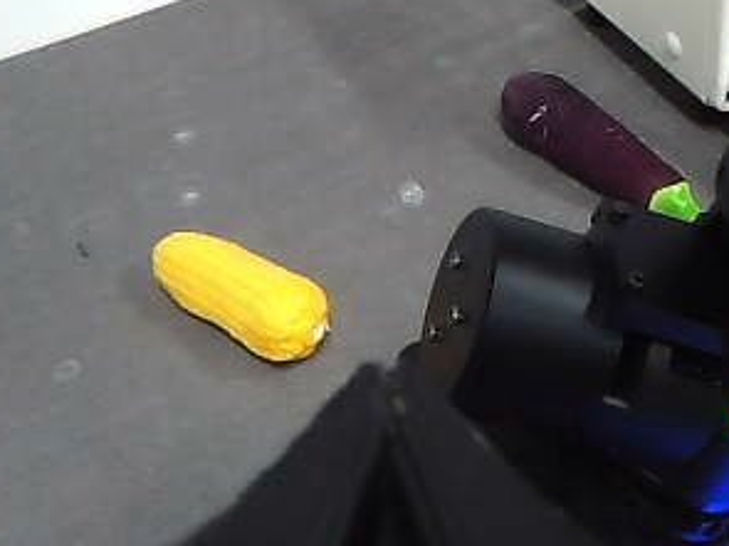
depth of the spot at pixel (x=112, y=273)
In cm, please. -> 69.4
Which of the spot at pixel (x=263, y=206) or the spot at pixel (x=725, y=460) is the shorter distance from the camera? -> spot at pixel (x=725, y=460)
How far is the spot at pixel (x=725, y=460) away from the spot at pixel (x=127, y=223)? In cm, please. -> 47.9
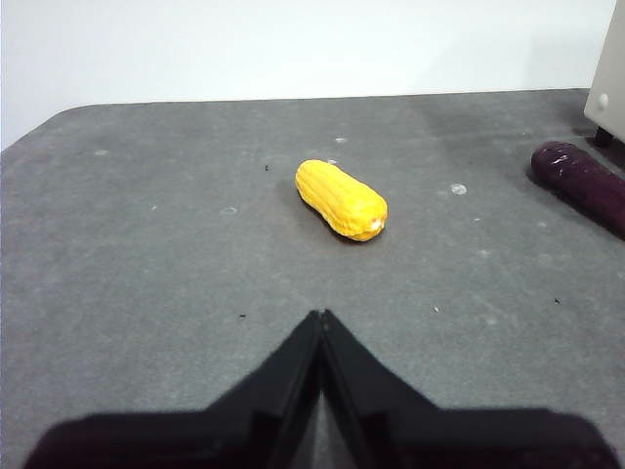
depth of the spot at pixel (x=592, y=101)
In cm, please. -> 52.6
Which of the spot at pixel (x=420, y=106) or the spot at pixel (x=344, y=302) is the shorter distance from the camera? -> spot at pixel (x=344, y=302)
How far is the spot at pixel (x=478, y=144) away from the spot at pixel (x=420, y=106)? In cm, please. -> 16.3
